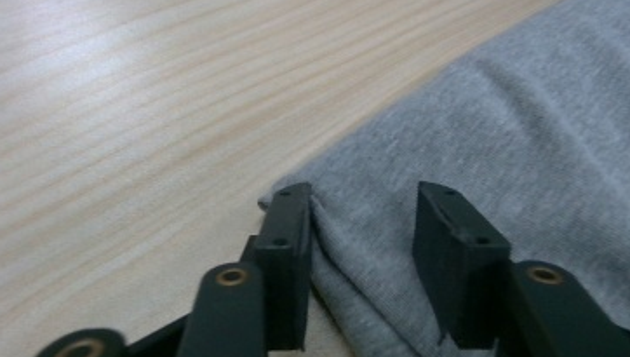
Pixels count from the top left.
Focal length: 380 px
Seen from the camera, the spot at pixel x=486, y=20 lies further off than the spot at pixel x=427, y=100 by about 5.9 centimeters.
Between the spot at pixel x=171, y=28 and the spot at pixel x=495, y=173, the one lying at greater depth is the spot at pixel x=171, y=28.
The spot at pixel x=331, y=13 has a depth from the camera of 17.5 centimeters.
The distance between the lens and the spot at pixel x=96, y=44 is 15.4 centimeters.
